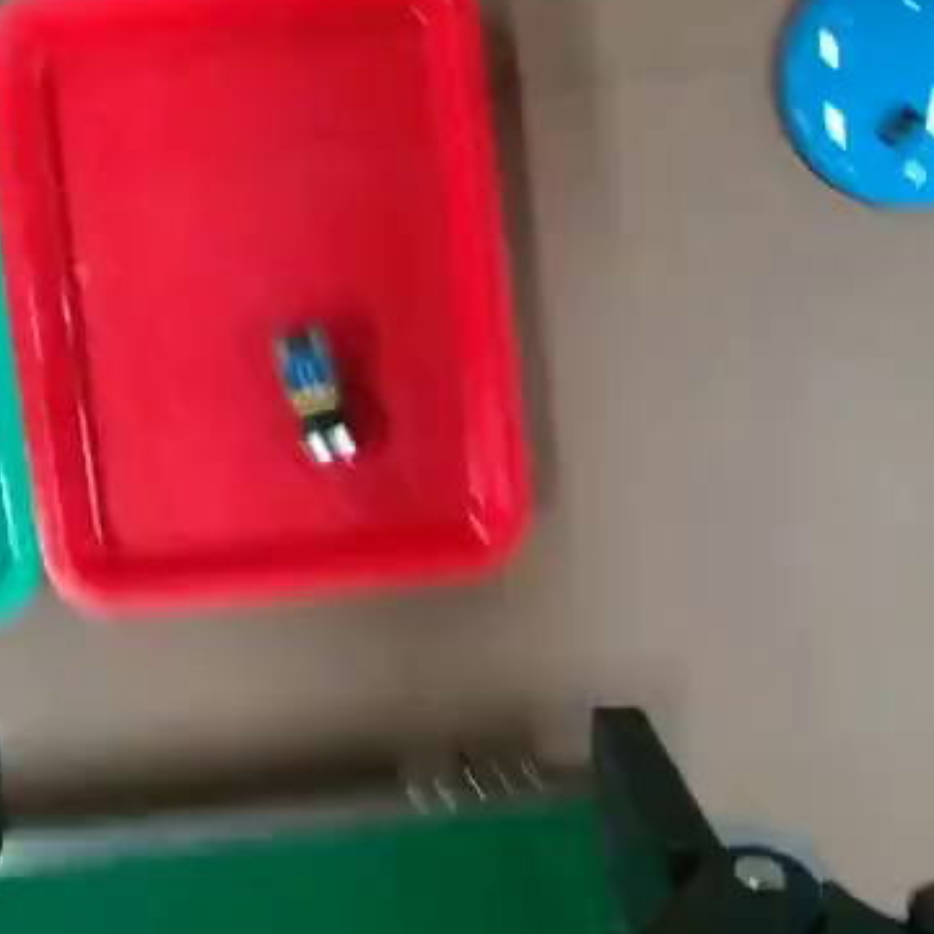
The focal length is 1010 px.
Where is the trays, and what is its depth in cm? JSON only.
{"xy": [473, 252], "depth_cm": 53.3}
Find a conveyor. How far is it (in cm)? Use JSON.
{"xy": [307, 891], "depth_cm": 50.6}
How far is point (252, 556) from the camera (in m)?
0.559
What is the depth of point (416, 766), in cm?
56.8
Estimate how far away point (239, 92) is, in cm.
55.3
